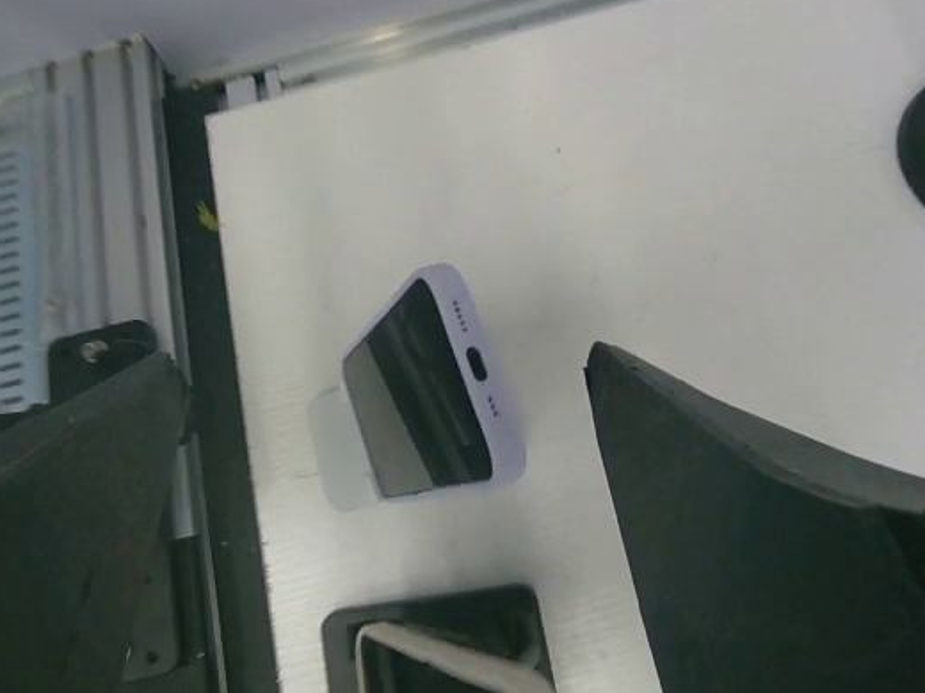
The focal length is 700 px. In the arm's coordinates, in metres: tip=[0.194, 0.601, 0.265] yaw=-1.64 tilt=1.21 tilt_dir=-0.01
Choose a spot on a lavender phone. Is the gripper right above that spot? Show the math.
Lavender phone: pixel (426, 406)
Spot straight below the gripper: (430, 419)
Offset right in the picture ~ -0.002 m
Offset up in the picture ~ 0.006 m
Picture right, in the arm's axes = (cos(yaw), sin(yaw)) = (cos(-1.64), sin(-1.64)) = (-0.069, -0.998)
Picture up, in the arm's axes = (-sin(yaw), cos(yaw)) = (0.998, -0.069)
Move = offset right * picture right + offset up * picture up = -0.002 * (-0.069, -0.998) + 0.006 * (0.998, -0.069) = (0.006, 0.002) m
Goal = tip + move = (0.194, 0.601) + (0.006, 0.002) = (0.200, 0.603) m
Length of the move = sqrt(0.006**2 + 0.002**2) = 0.006 m
Lined up (within 0.02 m)? 0.006 < 0.02, so yes
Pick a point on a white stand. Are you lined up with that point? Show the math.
White stand: pixel (333, 459)
Spot straight below the gripper: (430, 419)
Offset right in the picture ~ -0.071 m
Offset up in the picture ~ -0.002 m
Picture right, in the arm's axes = (cos(yaw), sin(yaw)) = (cos(-1.64), sin(-1.64)) = (-0.069, -0.998)
Picture up, in the arm's axes = (-sin(yaw), cos(yaw)) = (0.998, -0.069)
Move = offset right * picture right + offset up * picture up = -0.071 * (-0.069, -0.998) + (-0.002) * (0.998, -0.069) = (0.003, 0.071) m
Goal = tip + move = (0.194, 0.601) + (0.003, 0.071) = (0.197, 0.672) m
Length of the move = sqrt(0.003**2 + 0.071**2) = 0.071 m
Lined up (within 0.02 m)? 0.071 >= 0.02, so no
